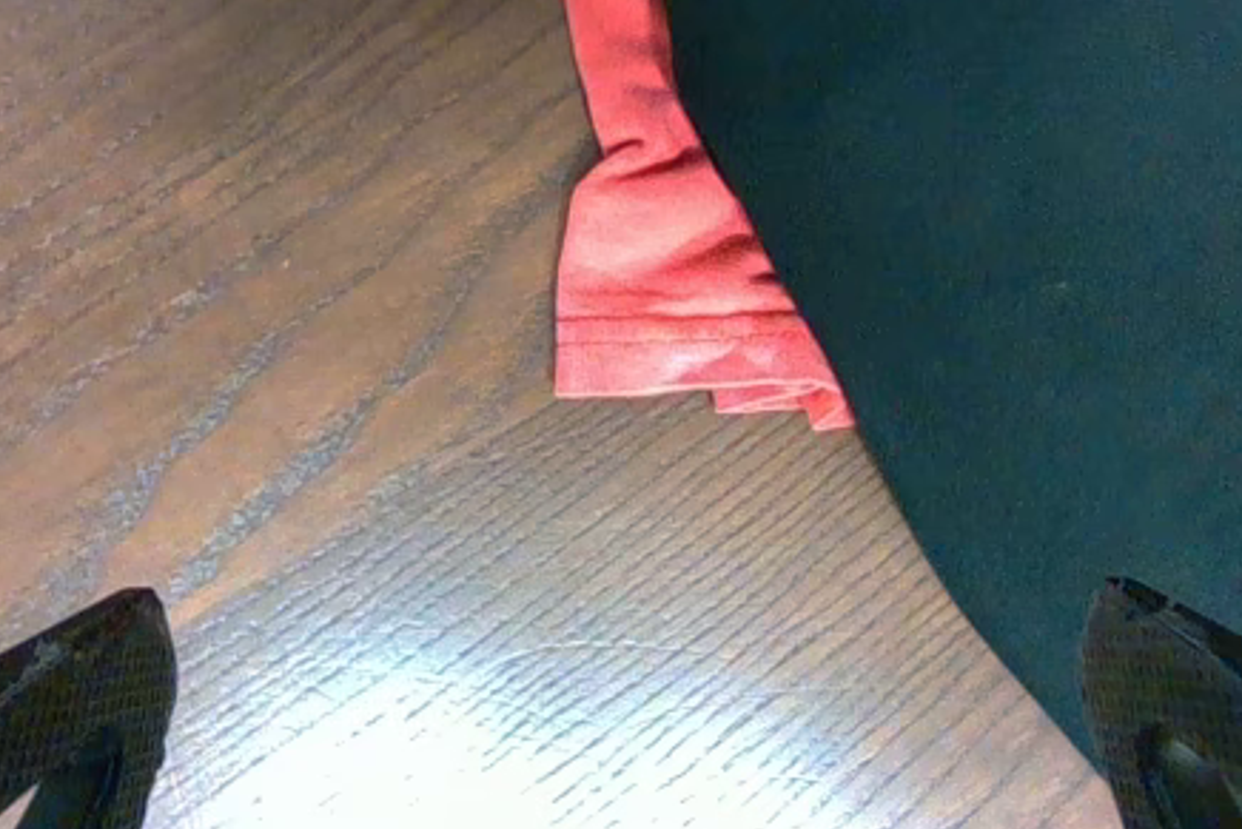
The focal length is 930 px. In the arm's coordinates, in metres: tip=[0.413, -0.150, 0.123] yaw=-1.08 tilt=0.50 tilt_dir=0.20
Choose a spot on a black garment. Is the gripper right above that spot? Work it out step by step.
Black garment: pixel (1140, 186)
Spot straight below the gripper: (538, 493)
Error right in the image ≈ 0.156 m
Error up in the image ≈ 0.079 m
Image right, in the arm's axes = (cos(yaw), sin(yaw)) = (cos(-1.08), sin(-1.08)) = (0.471, -0.882)
Image up, in the arm's axes = (-sin(yaw), cos(yaw)) = (0.882, 0.471)
Move = error right × image right + error up × image up = 0.156 × (0.471, -0.882) + 0.079 × (0.882, 0.471) = (0.143, -0.100) m
Target = tip + move = (0.413, -0.150) + (0.143, -0.100) = (0.556, -0.250) m
Length of the move = √(0.143² + (-0.100)²) = 0.174 m
Lined up (within 0.02 m)? 0.174 ≥ 0.02, so no
